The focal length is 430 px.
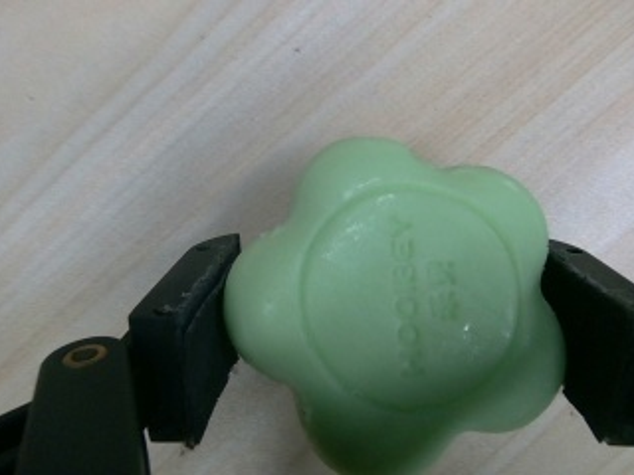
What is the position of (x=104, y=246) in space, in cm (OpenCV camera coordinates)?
(-5.6, 0.2, 11.8)

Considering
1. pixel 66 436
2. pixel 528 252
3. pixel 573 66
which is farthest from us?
pixel 573 66

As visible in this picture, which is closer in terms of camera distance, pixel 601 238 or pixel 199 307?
pixel 199 307

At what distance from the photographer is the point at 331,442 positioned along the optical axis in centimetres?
7.5

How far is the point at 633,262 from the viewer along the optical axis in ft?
0.38

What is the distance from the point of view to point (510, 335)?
0.233 feet

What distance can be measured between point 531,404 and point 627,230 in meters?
0.07

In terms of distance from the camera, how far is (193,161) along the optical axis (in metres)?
0.12

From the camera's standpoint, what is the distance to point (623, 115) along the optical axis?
115mm

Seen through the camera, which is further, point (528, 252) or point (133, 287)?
point (133, 287)

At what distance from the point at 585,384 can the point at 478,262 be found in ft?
0.10

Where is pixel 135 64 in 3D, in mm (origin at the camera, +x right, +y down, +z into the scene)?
(-48, -46, 116)

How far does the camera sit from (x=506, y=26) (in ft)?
0.38

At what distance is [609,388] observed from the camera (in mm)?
67

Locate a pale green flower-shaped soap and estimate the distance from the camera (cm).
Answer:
[395,319], 7.1 cm

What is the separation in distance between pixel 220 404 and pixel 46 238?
0.210 feet

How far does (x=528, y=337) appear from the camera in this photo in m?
0.07
